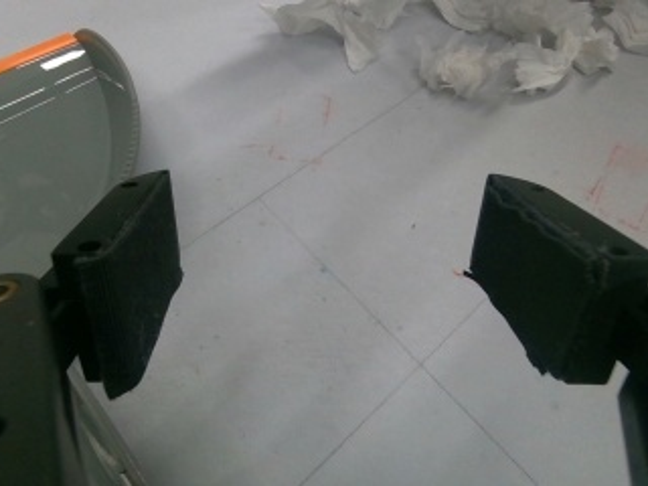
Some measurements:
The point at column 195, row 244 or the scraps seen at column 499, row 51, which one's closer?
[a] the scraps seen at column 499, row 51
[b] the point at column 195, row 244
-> b
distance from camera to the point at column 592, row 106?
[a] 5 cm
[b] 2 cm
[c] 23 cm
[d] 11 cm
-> c
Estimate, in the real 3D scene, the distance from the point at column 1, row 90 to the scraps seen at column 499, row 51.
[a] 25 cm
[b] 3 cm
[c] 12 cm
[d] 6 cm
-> a
